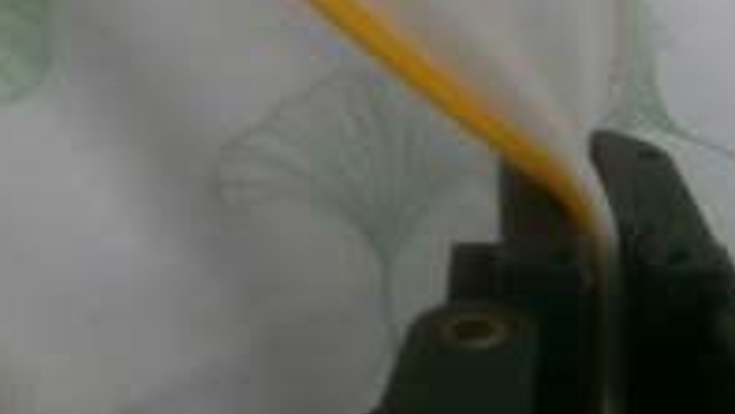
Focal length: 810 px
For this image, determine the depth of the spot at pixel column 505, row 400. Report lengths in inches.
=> 2.4 in
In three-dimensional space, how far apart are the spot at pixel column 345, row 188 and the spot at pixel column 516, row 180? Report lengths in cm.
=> 4.8 cm
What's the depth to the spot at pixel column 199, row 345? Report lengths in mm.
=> 127 mm
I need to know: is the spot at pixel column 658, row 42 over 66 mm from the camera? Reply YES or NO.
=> YES
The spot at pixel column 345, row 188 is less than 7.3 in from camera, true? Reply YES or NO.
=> YES
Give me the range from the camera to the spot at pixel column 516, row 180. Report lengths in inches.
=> 3.7 in
